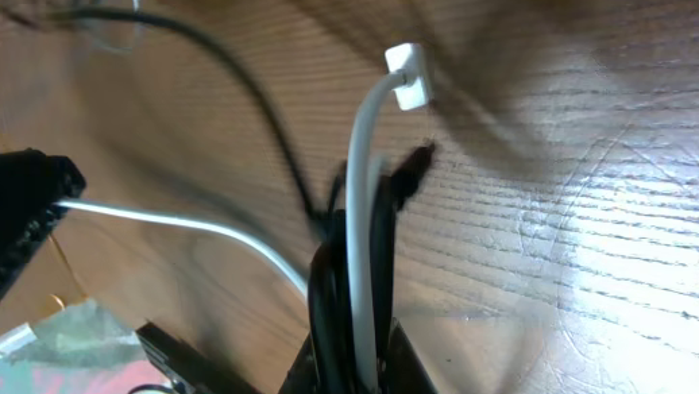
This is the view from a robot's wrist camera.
Q1. From the camera's point of view, how much farther is the spot at (139, 250) than the spot at (363, 2) (cm)? Round it. Return JSON.
A1. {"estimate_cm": 32}

Q2. Distance from camera: which is greater, the spot at (398, 305) or the spot at (652, 122)? Return JSON.
A2. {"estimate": "spot at (398, 305)"}

Q3. What's the camera depth reading for the spot at (486, 308) (cm)? Round it. Return JSON.
A3. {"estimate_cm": 19}

Q4. Find which of the spot at (360, 282) and the spot at (624, 190) lies farther from the camera. Return JSON.
A4. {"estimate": "spot at (624, 190)"}

Q5. Say how far the spot at (652, 122) is from the spot at (398, 305). Give it in cm. Round it. Return JSON.
A5. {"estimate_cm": 14}

